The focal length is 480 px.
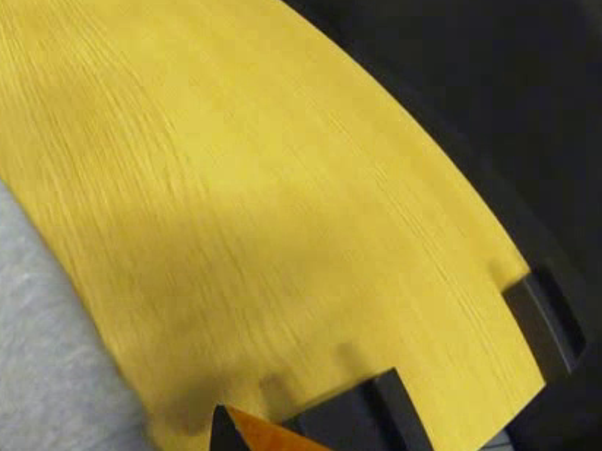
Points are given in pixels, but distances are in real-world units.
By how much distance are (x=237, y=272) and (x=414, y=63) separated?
1.783 feet

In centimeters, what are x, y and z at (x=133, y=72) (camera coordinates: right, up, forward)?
(-10.1, 11.4, 27.4)

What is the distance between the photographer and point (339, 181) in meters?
0.287

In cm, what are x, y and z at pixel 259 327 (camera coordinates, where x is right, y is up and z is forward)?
(-1.6, -5.0, 20.2)

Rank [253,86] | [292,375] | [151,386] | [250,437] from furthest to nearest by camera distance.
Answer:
[253,86]
[292,375]
[151,386]
[250,437]

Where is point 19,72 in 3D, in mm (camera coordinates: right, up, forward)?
(-164, 111, 235)

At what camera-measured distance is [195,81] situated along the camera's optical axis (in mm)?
293

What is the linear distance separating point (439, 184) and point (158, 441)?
269mm

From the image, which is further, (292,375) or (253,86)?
(253,86)

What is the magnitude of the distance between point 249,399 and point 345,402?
4.2cm

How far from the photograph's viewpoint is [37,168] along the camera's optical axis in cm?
19.8

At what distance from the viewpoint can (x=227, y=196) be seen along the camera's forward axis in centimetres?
23.9

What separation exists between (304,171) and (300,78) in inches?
4.50

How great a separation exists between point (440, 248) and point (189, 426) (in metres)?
0.198

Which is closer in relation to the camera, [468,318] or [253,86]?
[468,318]

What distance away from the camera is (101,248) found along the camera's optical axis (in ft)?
0.621

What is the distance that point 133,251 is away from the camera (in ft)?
0.642

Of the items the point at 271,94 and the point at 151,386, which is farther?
the point at 271,94

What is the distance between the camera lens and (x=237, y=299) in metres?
0.206

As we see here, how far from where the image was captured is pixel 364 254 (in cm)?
25.8

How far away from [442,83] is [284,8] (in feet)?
0.909

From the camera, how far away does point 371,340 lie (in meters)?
0.227

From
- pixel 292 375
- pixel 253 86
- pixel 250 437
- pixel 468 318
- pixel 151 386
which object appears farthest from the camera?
pixel 253 86
